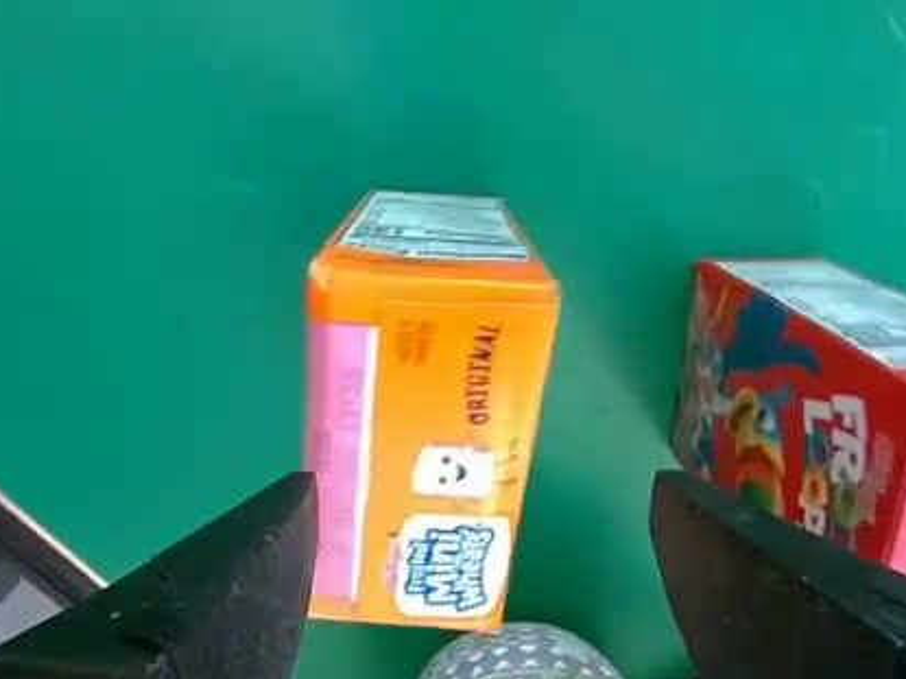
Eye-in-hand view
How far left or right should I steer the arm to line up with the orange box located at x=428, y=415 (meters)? left: 0.012
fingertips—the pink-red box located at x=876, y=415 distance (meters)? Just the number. 0.084
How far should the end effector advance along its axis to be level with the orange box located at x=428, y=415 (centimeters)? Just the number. 2.2
